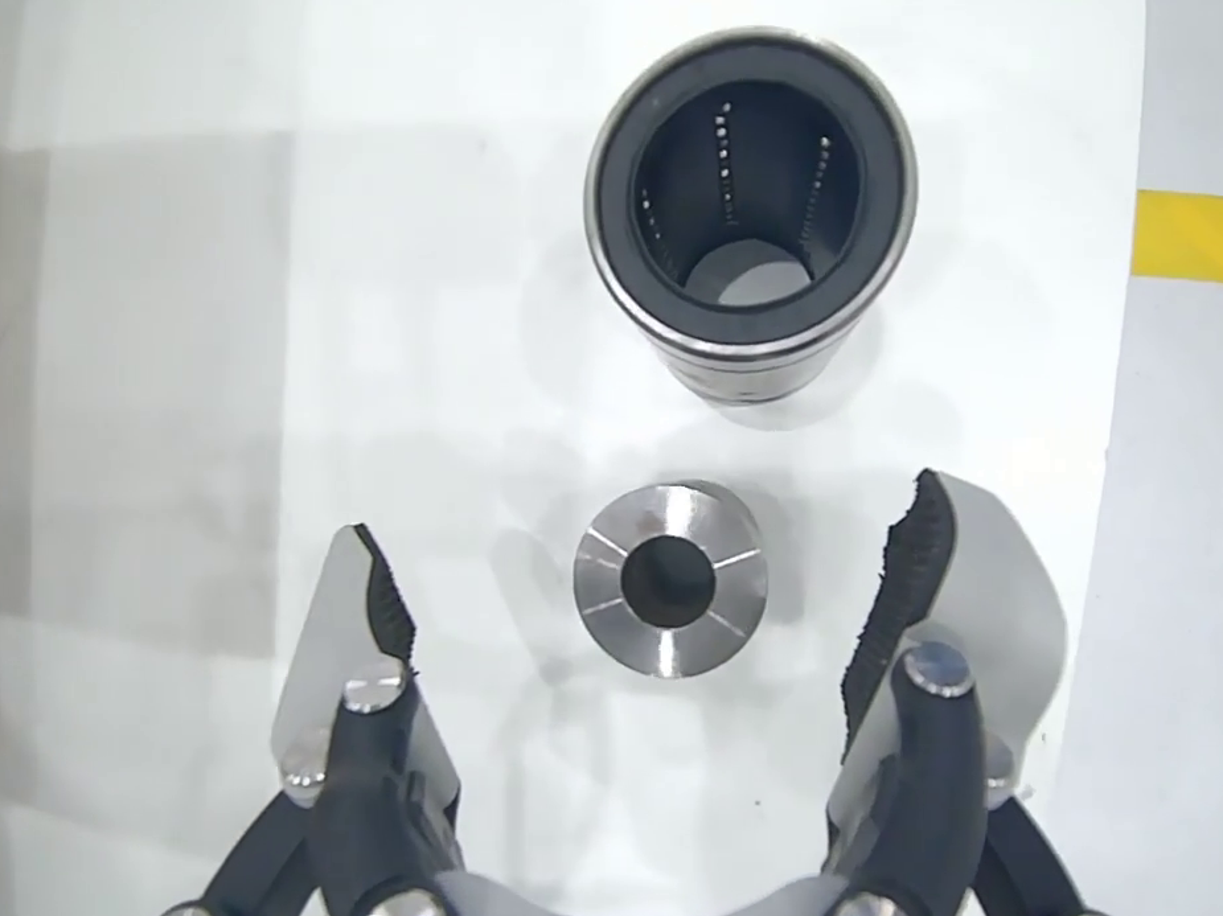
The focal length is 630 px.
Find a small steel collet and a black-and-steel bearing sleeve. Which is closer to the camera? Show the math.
Small steel collet: pixel (665, 598), depth ≈ 12.4 cm
Black-and-steel bearing sleeve: pixel (751, 233), depth ≈ 15.6 cm
Comparison: 12.4 < 15.6
Closer: small steel collet
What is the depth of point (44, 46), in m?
0.19
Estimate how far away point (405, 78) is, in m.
0.17
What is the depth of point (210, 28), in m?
0.18
